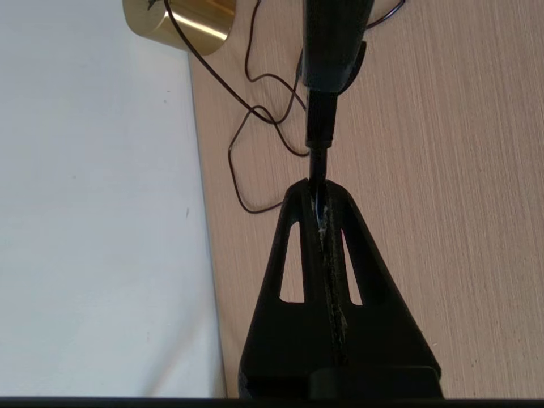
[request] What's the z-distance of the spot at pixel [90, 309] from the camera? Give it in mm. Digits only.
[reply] 432
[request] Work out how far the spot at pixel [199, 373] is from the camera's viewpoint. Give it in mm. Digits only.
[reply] 539
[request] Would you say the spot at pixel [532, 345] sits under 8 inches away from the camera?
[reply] No.
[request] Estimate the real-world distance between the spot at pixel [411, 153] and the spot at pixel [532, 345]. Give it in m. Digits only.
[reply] 0.213
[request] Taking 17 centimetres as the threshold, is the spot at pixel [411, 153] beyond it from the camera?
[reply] Yes.
